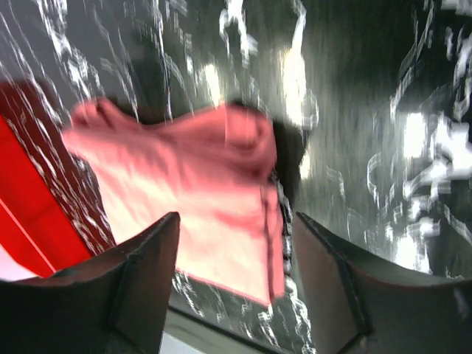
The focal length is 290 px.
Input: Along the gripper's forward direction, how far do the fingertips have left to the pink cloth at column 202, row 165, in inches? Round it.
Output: 3
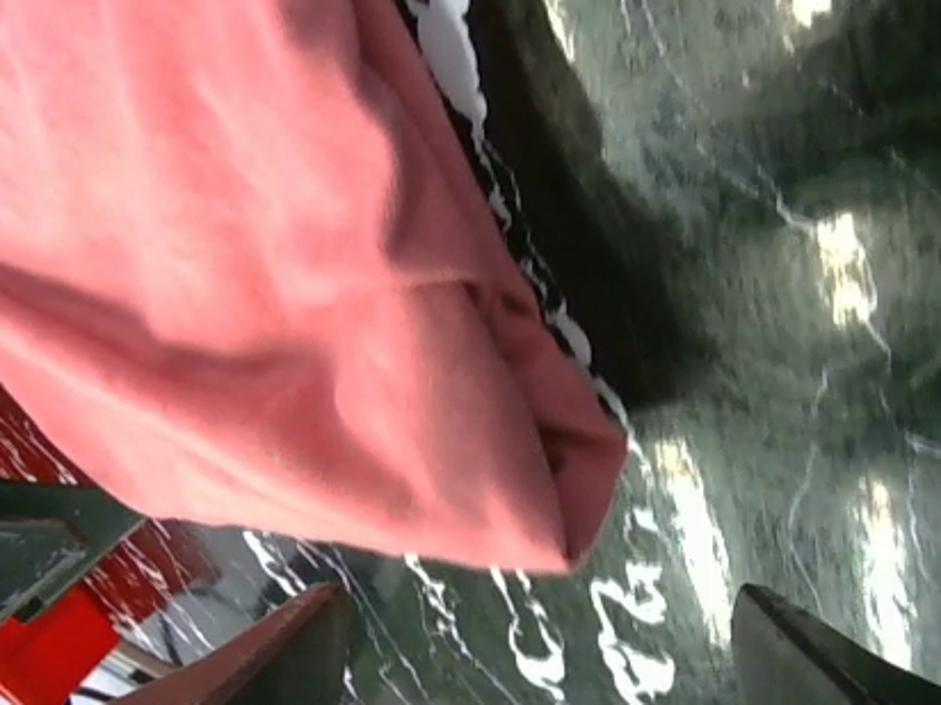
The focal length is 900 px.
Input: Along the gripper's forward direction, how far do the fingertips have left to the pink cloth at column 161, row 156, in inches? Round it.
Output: 3
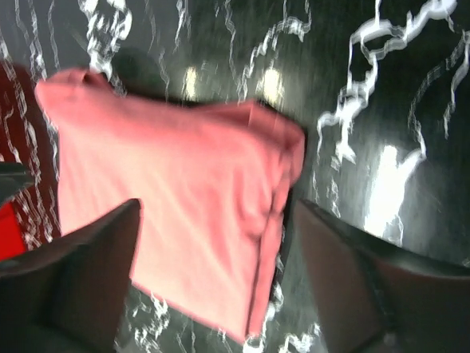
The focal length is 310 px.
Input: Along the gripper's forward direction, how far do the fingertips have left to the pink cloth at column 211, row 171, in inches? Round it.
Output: 2
